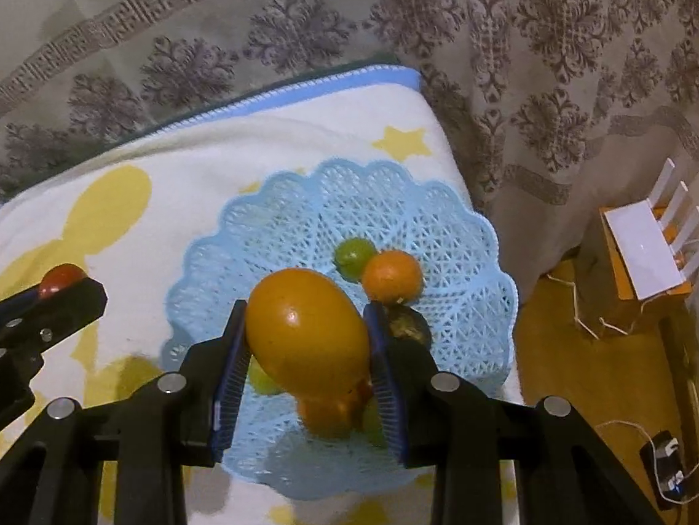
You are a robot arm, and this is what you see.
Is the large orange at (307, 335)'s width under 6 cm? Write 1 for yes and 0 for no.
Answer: 1
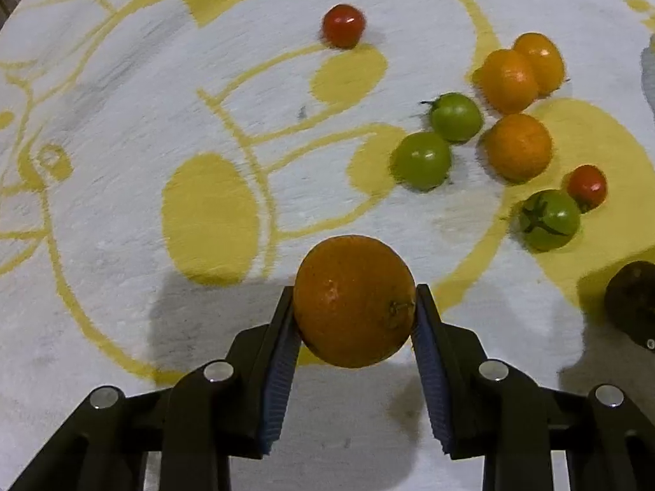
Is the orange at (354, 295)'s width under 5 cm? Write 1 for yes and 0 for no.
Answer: 1
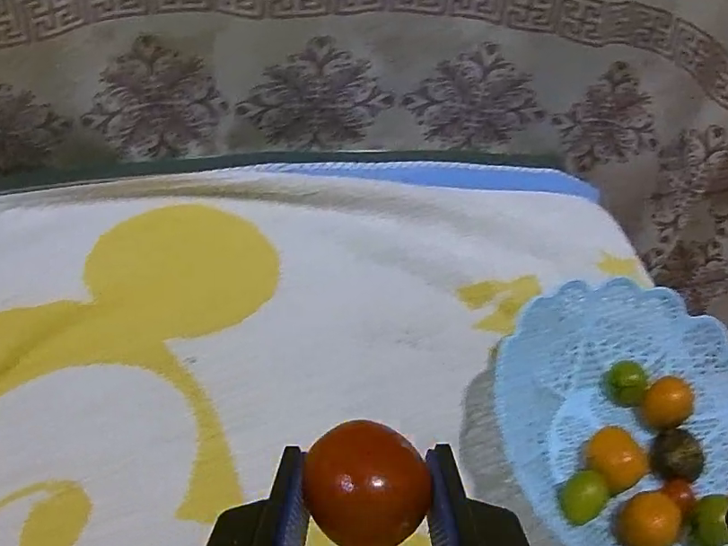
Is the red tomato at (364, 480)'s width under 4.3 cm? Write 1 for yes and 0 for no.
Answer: 1
